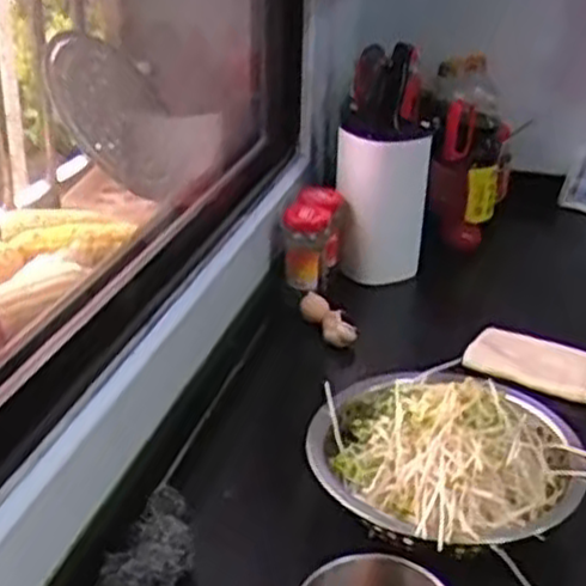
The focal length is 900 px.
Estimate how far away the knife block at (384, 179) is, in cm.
137.0
